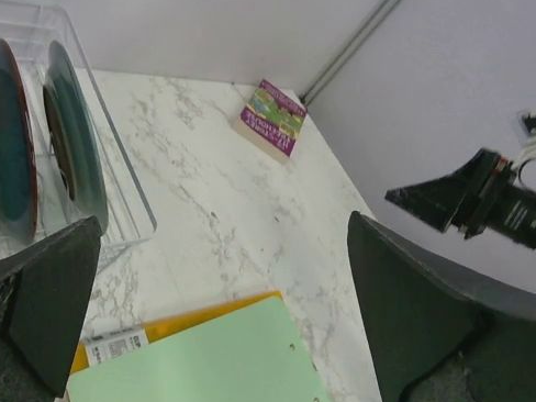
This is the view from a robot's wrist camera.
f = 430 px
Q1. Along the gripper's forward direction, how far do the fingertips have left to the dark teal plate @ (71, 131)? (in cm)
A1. 21.6

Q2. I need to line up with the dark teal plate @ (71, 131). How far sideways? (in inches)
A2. left: 5.8

